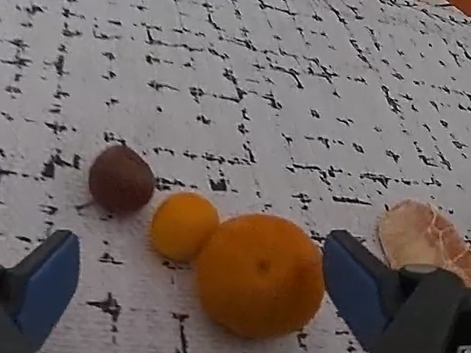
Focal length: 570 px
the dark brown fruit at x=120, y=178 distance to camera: 20.1 cm
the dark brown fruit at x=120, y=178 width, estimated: 2.5 cm
